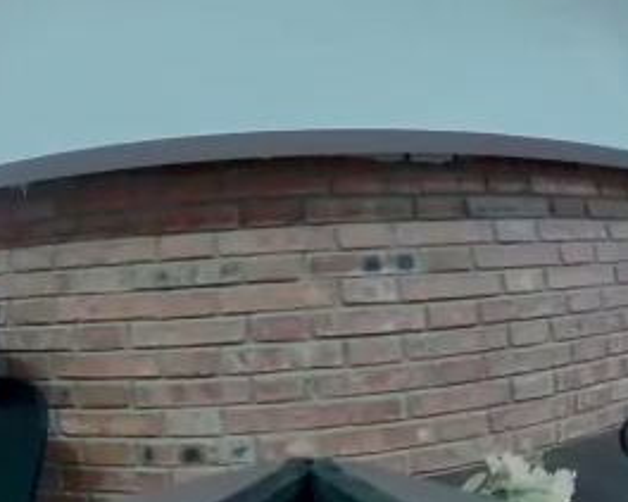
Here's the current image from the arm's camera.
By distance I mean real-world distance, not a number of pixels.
1. Measure the straight-line distance from the spot at column 453, row 417 to the spot at column 493, row 453. Answer in a sentence.
The distance separating the spot at column 453, row 417 and the spot at column 493, row 453 is roughly 5.2 inches.
2. Measure the straight-line distance from the spot at column 189, row 96 to the spot at column 272, row 438. Answer in a sentence.
The distance separating the spot at column 189, row 96 and the spot at column 272, row 438 is roughly 26.0 inches.
3. Measure the straight-line distance from the spot at column 5, row 462 to the spot at column 231, row 408. Answer in a sentence.
The distance separating the spot at column 5, row 462 and the spot at column 231, row 408 is roughly 16.0 inches.
4. How far does the spot at column 231, row 408 lie from the point of view of this shot? Answer in a sentence.
The estimated depth of the spot at column 231, row 408 from the camera is 24.8 inches.
5. What depth does the camera see the spot at column 272, row 438 at? Answer in a sentence.
The camera is separated from the spot at column 272, row 438 by 24.4 inches.
6. does the spot at column 5, row 462 sit further than 30 inches away from the lens
no
